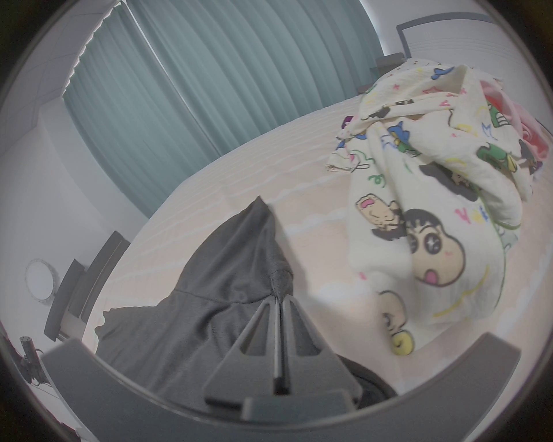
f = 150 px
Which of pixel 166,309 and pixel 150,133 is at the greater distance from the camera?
It's pixel 150,133.
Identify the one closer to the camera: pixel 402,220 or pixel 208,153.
It's pixel 402,220.
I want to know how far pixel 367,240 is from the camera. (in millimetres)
94 mm from the camera.
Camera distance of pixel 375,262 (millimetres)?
The camera is 83 mm from pixel 375,262.
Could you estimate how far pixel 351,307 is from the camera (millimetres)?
The depth is 87 mm.
